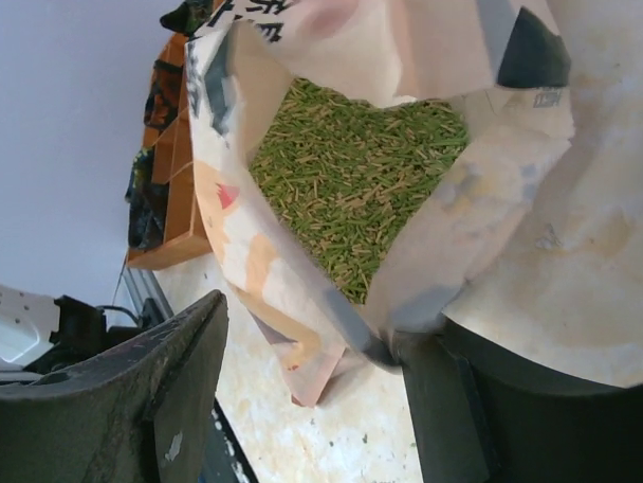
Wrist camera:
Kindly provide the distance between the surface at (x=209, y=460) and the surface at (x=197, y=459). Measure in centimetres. 34.4cm
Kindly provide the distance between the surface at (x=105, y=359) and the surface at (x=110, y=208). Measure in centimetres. 75.6cm
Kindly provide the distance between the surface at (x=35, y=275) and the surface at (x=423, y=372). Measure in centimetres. 82.1cm
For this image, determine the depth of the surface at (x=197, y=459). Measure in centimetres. 11.0cm
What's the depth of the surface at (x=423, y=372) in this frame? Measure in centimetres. 10.8cm
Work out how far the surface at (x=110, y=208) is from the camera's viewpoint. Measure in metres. 0.756m
